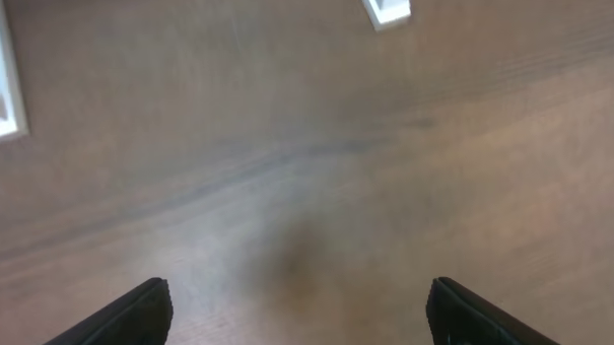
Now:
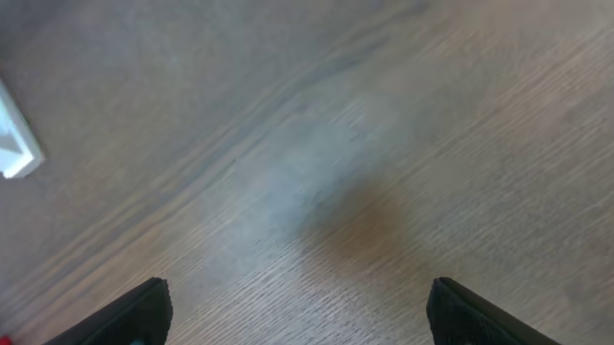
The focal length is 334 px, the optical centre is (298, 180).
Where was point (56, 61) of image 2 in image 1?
[76, 44]
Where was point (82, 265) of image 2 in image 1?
[27, 255]
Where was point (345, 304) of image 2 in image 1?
out of view
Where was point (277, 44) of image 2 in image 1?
[298, 108]
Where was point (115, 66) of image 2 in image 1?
[136, 71]
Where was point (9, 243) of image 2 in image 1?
out of view
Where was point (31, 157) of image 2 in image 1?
[15, 128]
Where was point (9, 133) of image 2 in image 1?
[0, 95]
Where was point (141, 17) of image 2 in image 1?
[179, 37]
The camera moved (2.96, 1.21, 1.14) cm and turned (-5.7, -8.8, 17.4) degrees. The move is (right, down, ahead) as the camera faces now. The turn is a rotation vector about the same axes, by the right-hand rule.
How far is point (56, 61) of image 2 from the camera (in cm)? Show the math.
In image 1: (76, 44)
Lens distortion: small
Corrected for the turn = (76, 44) rotated by (5.7, 8.8, -17.4) degrees = (105, 81)
Disparity in x = 105 - 56 = 49 px
Pixels from centre = 105 - 298 = -193 px
Depth = (focal length × move right - pixels from centre × move ahead) / disparity = (334 × 2.96 - (-193) × 1.14) / 49 = (988.64 - (-220.02)) / 49 = 1208.66 / 49 = 24.7 cm
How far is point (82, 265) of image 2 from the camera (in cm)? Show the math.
In image 1: (27, 255)
Lens distortion: small
Corrected for the turn = (27, 255) rotated by (5.7, 8.8, -17.4) degrees = (133, 277)
Disparity in x = 133 - 82 = 51 px
Pixels from centre = 133 - 298 = -165 px
Depth = (focal length × move right - pixels from centre × move ahead) / disparity = (334 × 2.96 - (-165) × 1.14) / 51 = (988.64 - (-188.1)) / 51 = 1176.74 / 51 = 23.1 cm
